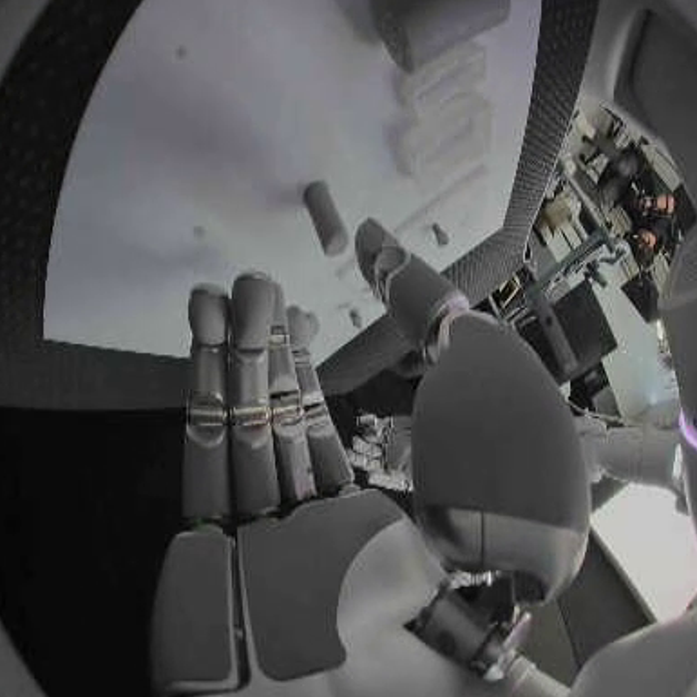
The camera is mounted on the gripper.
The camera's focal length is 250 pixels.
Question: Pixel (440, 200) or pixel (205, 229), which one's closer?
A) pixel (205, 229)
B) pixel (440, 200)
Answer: A

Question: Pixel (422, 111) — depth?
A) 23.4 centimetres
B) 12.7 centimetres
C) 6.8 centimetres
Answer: B

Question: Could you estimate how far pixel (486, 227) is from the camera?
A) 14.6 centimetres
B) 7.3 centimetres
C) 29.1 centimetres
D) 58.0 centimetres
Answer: C

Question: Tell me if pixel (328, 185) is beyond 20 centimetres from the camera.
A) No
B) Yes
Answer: A

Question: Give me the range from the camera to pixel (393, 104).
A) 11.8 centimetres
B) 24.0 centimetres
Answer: A

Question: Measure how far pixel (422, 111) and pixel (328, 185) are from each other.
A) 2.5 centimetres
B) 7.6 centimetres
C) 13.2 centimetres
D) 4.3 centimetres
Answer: B

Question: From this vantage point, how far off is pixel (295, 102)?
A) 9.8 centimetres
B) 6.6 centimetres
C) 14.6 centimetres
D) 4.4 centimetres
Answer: A

